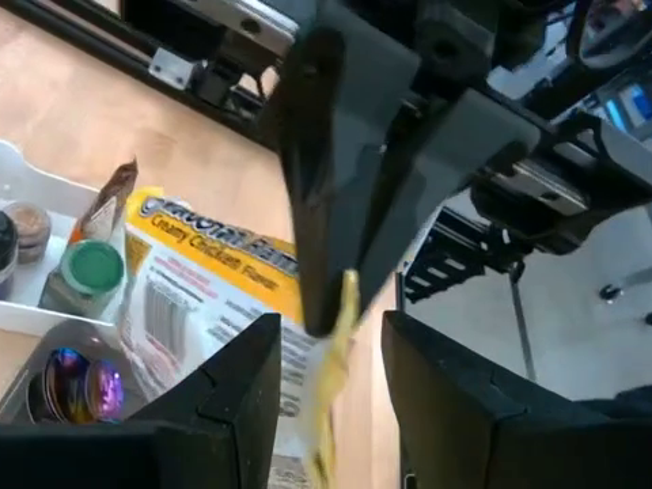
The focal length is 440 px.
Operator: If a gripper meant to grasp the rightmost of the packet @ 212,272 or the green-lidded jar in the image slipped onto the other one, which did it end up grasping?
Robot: The green-lidded jar.
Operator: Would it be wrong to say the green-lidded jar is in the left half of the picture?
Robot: No.
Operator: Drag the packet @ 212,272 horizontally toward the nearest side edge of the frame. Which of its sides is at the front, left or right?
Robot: Left.
